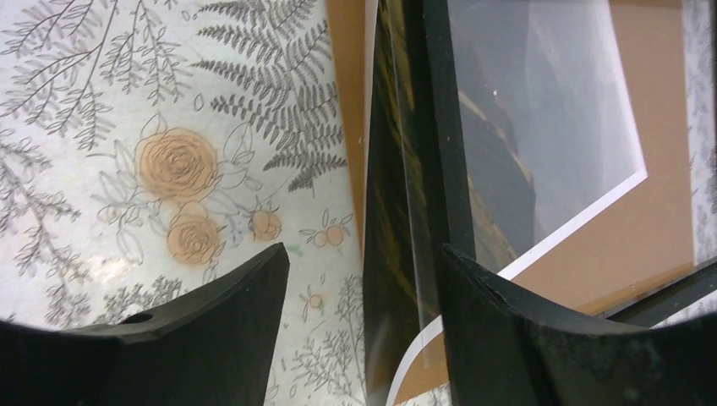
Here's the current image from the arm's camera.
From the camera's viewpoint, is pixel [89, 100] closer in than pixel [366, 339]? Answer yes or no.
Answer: Yes.
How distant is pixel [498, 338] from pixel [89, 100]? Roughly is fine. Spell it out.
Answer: Twenty-one centimetres.
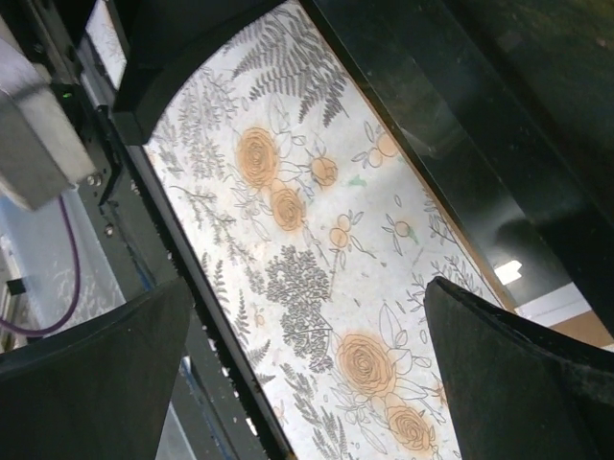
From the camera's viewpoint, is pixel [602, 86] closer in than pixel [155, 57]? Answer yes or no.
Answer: Yes.
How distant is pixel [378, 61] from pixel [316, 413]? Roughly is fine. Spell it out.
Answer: Twenty-two centimetres.
